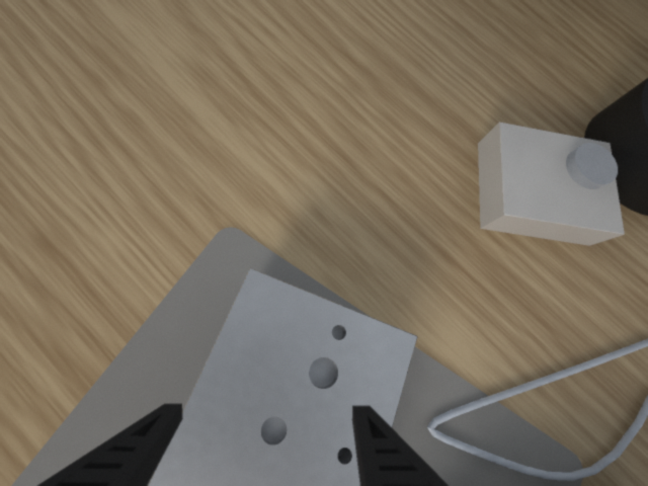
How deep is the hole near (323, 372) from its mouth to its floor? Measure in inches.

around 0.3 inches

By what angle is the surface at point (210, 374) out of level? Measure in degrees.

around 0 degrees

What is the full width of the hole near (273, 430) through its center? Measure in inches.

around 0.4 inches

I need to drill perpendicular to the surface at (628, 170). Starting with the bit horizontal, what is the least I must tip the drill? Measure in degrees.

around 0 degrees

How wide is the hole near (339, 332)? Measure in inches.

around 0.3 inches

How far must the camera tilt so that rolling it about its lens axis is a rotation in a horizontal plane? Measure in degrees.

around 18 degrees

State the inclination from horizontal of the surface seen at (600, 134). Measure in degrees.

around 90 degrees

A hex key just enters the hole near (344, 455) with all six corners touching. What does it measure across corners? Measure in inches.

around 0.3 inches

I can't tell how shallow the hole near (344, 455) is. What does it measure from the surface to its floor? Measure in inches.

around 0.5 inches

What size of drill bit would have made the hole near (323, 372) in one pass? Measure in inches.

around 0.5 inches

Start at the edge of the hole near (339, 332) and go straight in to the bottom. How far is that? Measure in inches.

around 0.3 inches

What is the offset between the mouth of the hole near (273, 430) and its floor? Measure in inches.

around 0.2 inches

